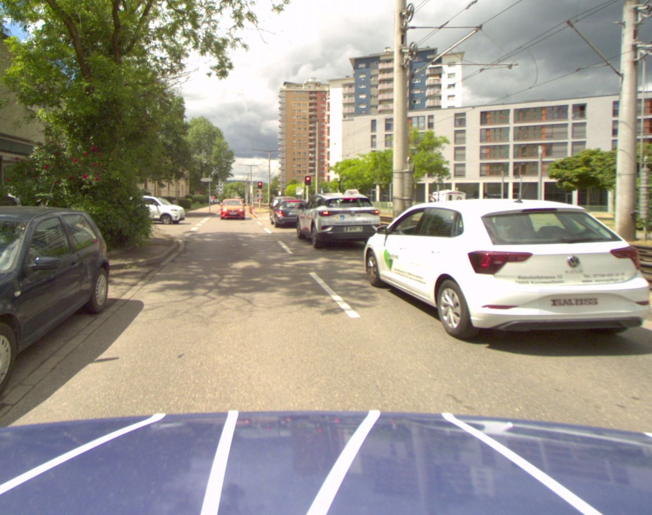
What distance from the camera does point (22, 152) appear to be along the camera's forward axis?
12679mm

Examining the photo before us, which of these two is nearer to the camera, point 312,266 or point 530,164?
point 312,266

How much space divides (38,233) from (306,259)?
7808 millimetres

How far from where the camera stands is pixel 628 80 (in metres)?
15.5

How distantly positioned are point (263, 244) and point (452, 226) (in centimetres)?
1012

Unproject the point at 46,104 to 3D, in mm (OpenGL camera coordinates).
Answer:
(-6391, 3447, -8089)

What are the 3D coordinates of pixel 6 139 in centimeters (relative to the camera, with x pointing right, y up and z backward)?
(-1056, 378, -1153)

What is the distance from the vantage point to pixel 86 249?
5.14 metres

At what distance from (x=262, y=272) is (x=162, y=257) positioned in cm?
302

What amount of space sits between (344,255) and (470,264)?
7586mm

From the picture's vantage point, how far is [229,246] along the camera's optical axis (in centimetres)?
1370

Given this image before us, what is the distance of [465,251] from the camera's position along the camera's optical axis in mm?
4694

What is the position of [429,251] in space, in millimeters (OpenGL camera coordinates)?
(1145, 96, -5418)

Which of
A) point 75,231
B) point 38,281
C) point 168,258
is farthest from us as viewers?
point 168,258

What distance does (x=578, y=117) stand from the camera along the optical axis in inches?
2754

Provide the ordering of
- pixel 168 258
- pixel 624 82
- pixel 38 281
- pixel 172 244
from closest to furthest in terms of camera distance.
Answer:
1. pixel 38 281
2. pixel 168 258
3. pixel 172 244
4. pixel 624 82

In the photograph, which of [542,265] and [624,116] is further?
[624,116]

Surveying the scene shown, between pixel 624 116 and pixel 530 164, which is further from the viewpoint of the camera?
pixel 530 164

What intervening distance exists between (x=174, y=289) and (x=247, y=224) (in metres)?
17.7

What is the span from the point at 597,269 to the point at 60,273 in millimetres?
5202

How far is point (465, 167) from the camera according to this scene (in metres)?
74.5

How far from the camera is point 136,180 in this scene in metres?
11.0

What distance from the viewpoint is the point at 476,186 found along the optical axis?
80987mm
